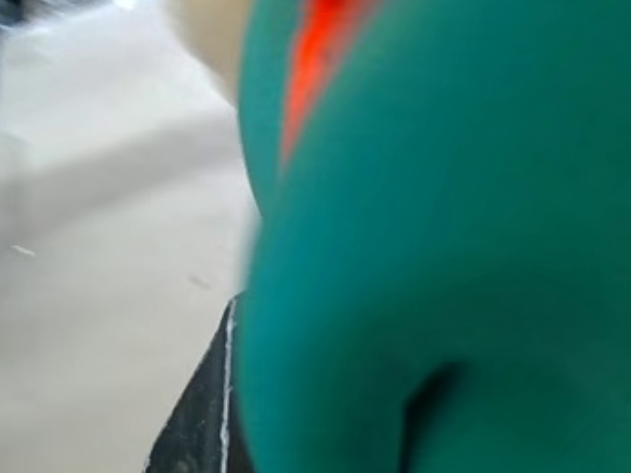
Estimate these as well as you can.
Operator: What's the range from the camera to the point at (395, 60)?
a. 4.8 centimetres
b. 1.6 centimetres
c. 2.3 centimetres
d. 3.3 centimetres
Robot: a
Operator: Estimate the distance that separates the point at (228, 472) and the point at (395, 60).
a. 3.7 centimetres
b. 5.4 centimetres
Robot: a
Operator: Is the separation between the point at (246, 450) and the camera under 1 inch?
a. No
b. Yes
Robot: a
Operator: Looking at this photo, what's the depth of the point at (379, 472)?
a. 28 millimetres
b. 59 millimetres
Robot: b
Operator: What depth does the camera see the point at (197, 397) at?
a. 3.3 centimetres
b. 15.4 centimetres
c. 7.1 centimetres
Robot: c
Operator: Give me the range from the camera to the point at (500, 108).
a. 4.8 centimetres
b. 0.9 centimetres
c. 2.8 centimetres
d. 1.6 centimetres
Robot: a
